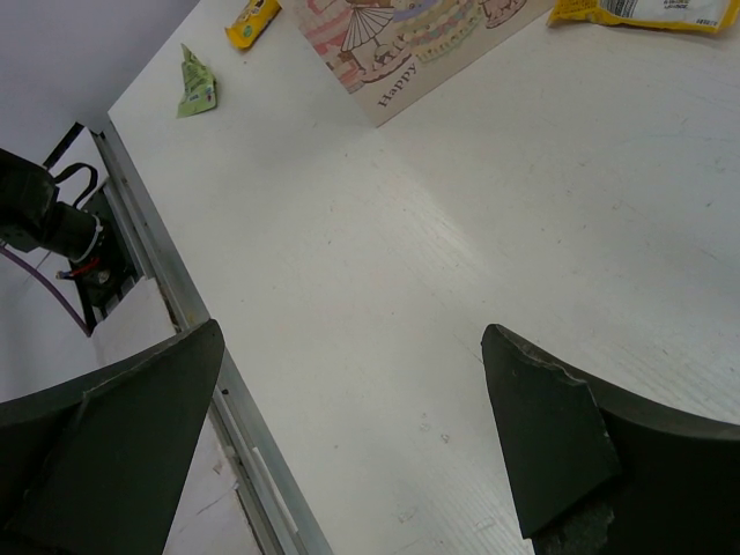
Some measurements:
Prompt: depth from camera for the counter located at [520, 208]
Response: 31.5 centimeters.

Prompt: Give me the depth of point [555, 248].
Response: About 29.3 centimeters.

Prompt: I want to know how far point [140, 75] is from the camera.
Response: Looks like 73.7 centimeters.

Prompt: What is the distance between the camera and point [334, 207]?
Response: Roughly 40.6 centimeters from the viewpoint.

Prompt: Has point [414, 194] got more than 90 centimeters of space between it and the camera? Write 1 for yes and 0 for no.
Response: 0

